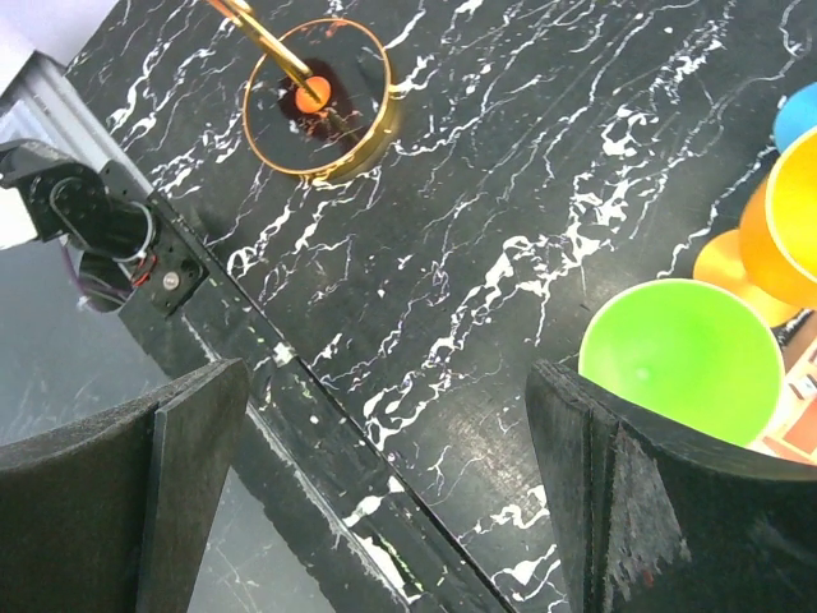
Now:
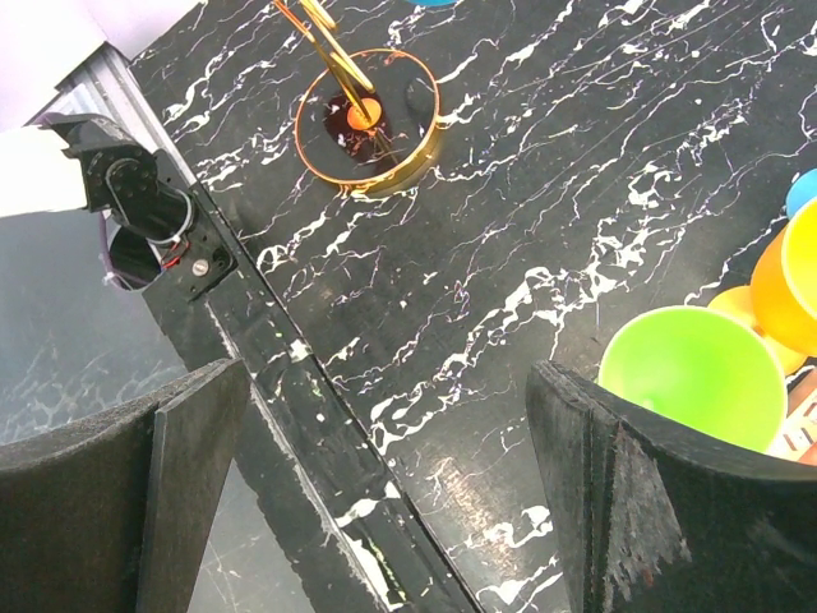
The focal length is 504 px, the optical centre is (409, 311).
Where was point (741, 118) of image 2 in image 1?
[717, 42]
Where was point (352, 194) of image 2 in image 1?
[314, 183]
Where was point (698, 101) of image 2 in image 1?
[669, 30]
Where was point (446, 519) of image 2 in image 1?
[452, 507]
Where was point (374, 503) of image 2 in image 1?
[379, 499]
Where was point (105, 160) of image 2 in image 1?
[45, 184]
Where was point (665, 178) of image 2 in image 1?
[641, 121]
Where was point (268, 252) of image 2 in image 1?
[237, 255]
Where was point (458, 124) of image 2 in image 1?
[414, 91]
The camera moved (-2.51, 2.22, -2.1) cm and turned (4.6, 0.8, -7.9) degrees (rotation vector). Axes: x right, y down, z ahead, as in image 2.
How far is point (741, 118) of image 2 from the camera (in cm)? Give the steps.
Match in image 1: (717, 42)
Lens distortion: small
With the camera's turn undone = (717, 42) rotated by (-4.6, -0.8, 7.9) degrees = (727, 136)
Disparity in y = 136 - 118 = 18 px
Pixels from centre = 136 - 311 = -175 px
Depth = (focal length * move down - pixels from centre * move ahead) / disparity = (504 * 2.22 - (-175) * (-2.1)) / 18 = (1118.88 - 367.5) / 18 = 751.38 / 18 = 41.7 cm
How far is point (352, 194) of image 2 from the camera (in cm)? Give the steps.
Match in image 1: (314, 183)
Lens distortion: small
With the camera's turn undone = (314, 183) rotated by (-4.6, -0.8, 7.9) degrees = (324, 213)
Disparity in x = 324 - 352 = -28 px
Pixels from centre = 324 - 409 = -85 px
Depth = (focal length * move right - pixels from centre * move ahead) / disparity = (504 * (-2.51) - (-85) * (-2.1)) / (-28) = (-1265.04 - 178.5) / (-28) = -1443.54 / (-28) = 51.6 cm
